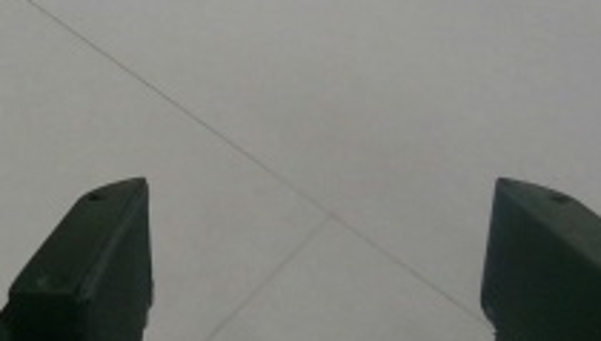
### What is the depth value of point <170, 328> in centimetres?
about 16.3 cm

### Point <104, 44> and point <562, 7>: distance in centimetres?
about 17.5 cm

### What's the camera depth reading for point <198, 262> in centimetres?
about 17.5 cm

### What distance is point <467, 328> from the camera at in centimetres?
about 16.8 cm

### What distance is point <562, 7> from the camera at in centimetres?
about 24.9 cm

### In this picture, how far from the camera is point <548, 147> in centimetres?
about 20.7 cm

